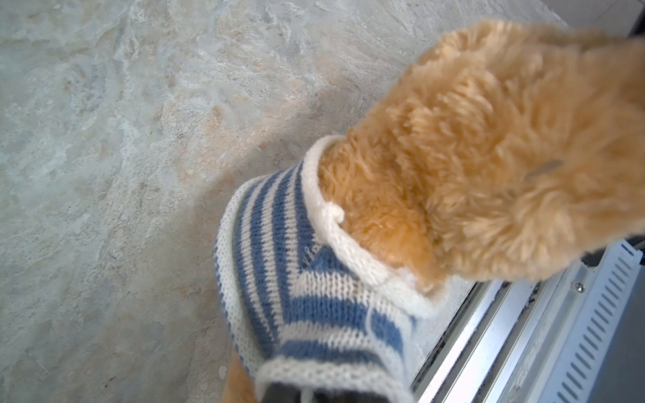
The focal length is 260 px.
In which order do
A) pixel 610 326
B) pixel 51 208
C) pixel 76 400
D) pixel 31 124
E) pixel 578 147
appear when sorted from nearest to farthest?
pixel 578 147 → pixel 76 400 → pixel 51 208 → pixel 31 124 → pixel 610 326

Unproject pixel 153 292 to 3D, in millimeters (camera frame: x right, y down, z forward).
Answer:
(-148, 74, 221)

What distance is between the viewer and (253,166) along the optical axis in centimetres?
27.3

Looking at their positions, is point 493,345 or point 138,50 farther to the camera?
point 138,50

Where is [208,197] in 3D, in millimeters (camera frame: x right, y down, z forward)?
(-114, -3, 255)

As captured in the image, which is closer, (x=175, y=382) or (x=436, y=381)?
(x=175, y=382)

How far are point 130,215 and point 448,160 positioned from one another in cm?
26.9

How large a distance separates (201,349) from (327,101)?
0.274 m

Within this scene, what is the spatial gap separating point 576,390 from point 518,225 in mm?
299

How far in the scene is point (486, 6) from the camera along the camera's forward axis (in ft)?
1.395

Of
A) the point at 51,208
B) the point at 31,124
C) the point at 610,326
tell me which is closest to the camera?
the point at 51,208

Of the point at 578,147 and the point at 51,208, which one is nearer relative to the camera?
the point at 578,147

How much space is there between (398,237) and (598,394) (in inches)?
13.22

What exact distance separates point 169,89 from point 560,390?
0.497 metres

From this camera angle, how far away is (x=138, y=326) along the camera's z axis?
0.695 feet

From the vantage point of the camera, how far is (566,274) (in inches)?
11.29

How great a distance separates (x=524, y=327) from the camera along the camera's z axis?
26.2 cm

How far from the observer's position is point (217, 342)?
0.712ft

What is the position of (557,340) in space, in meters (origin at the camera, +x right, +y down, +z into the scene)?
(0.244, 0.135, 0.261)

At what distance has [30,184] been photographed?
234 millimetres

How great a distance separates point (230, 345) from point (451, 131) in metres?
0.225

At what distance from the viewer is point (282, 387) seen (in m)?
0.069

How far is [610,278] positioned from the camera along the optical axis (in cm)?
29.3
